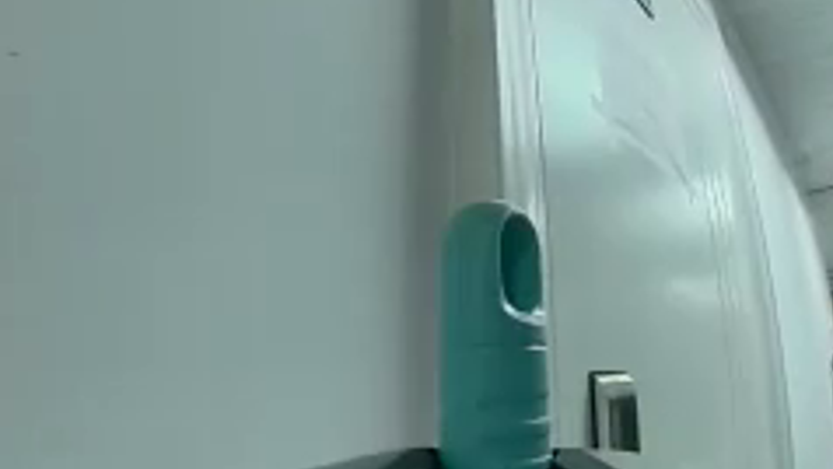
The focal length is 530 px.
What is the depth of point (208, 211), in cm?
20.2
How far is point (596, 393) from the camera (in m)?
0.44
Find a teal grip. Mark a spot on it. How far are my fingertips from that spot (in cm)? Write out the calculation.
Where the fingertips would meet: at (530, 445), depth ≈ 11.0 cm
Teal grip: at (495, 260), depth ≈ 9.7 cm
Forward = object depth − fingertip depth = 9.7 − 11.0 = -1.3 cm
Right of the fingertips ≈ -0.8 cm
Down from the fingertips ≈ -4.3 cm
Straight-line distance = √(forward² + right² + down²) = √((-1.3)² + (-0.8)² + (-4.3)²) = 4.6 cm
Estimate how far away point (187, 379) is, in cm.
17.9
